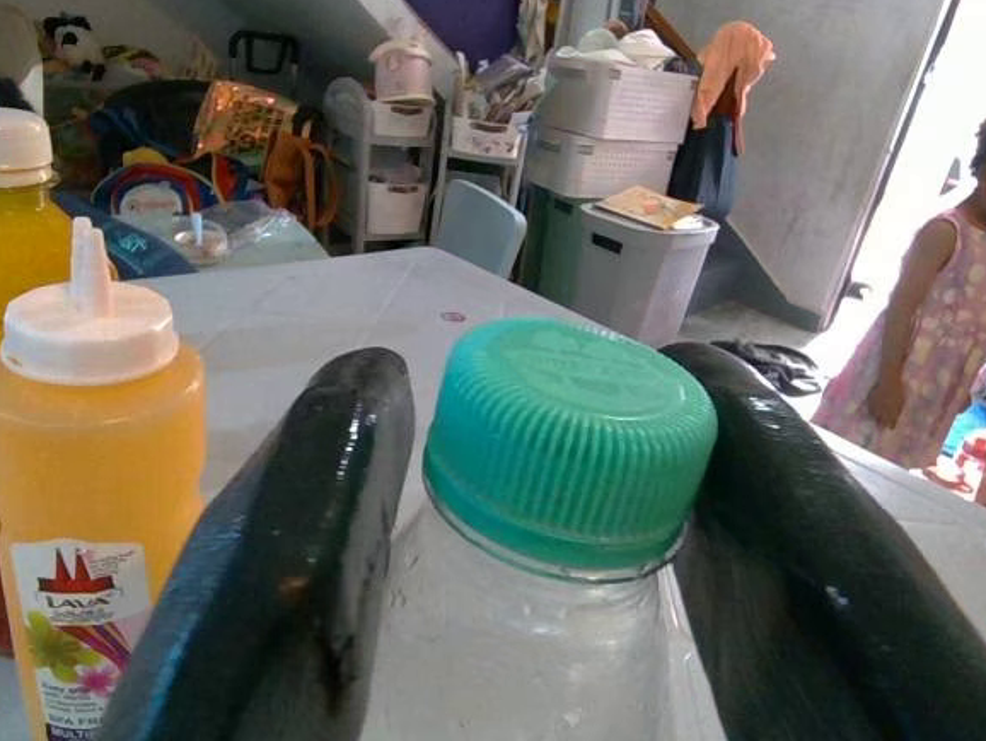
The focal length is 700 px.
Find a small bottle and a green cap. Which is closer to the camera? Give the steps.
Small bottle: at (87, 398), depth ≈ 16.5 cm
Green cap: at (572, 434), depth ≈ 6.8 cm
Depths: 6.8 < 16.5
Closer: green cap
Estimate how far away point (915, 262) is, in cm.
131.4
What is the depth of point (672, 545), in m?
0.077
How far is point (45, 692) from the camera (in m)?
0.189
